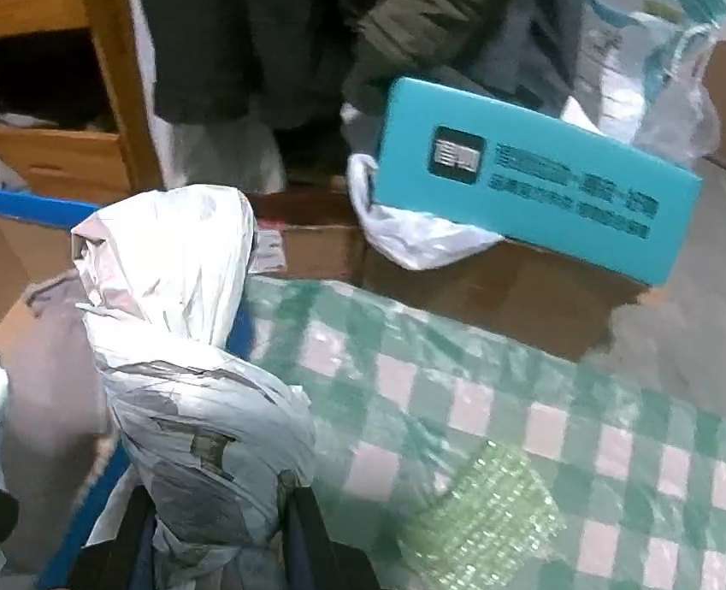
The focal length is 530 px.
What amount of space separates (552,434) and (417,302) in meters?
0.347

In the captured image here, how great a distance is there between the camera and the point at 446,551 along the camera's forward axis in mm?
290

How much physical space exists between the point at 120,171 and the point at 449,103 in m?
0.604

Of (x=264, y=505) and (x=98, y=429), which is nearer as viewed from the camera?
(x=264, y=505)

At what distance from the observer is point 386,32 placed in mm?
462

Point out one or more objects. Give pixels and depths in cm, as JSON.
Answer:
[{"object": "green checked tablecloth", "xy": [629, 469], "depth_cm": 34.1}]

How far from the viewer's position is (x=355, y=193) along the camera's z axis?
0.561 m

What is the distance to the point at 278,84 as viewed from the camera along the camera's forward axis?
56.6 centimetres

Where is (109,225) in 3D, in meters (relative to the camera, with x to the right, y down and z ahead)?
(-0.056, -0.017, 0.109)

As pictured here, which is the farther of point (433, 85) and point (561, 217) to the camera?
point (561, 217)

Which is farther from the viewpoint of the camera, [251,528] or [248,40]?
[248,40]

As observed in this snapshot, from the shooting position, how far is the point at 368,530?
0.299 meters

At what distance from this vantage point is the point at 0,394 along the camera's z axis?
0.132m

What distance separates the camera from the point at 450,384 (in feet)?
1.191

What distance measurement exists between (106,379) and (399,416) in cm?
26.3

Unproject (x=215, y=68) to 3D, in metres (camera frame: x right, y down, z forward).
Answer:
(-0.151, -0.262, 0.548)

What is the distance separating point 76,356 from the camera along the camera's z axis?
29.1cm

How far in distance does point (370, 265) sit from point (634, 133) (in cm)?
39.1
